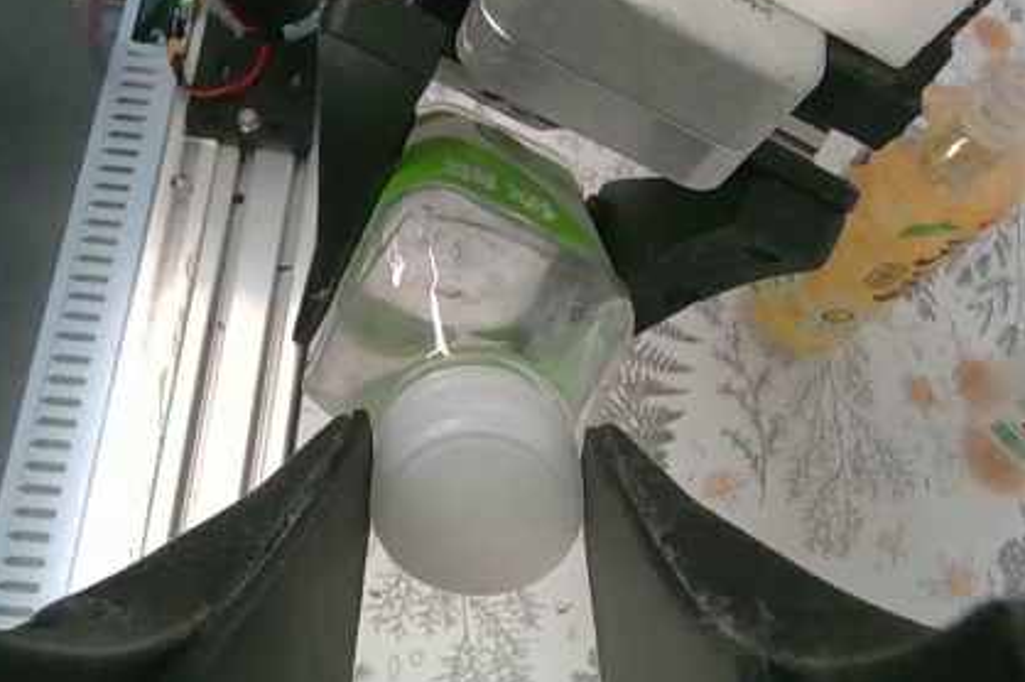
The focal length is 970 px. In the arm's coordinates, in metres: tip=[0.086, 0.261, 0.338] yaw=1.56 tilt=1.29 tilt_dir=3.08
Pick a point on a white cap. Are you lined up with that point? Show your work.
White cap: pixel (476, 499)
Going straight down, the gripper lands at: (474, 441)
Gap right in the picture ~ -0.001 m
Gap up in the picture ~ -0.010 m
Picture right, in the arm's axes = (cos(yaw), sin(yaw)) = (cos(1.56), sin(1.56)) = (0.011, 1.000)
Picture up, in the arm's axes = (-sin(yaw), cos(yaw)) = (-1.000, 0.011)
Move = gap right * picture right + gap up * picture up = -0.001 * (0.011, 1.000) + (-0.010) * (-1.000, 0.011) = (0.010, -0.001) m
Target = tip + move = (0.086, 0.261) + (0.010, -0.001) = (0.096, 0.260) m
Distance to move = sqrt(0.010**2 + (-0.001)**2) = 0.010 m
Lined up (within 0.02 m)? 0.010 < 0.02, so yes
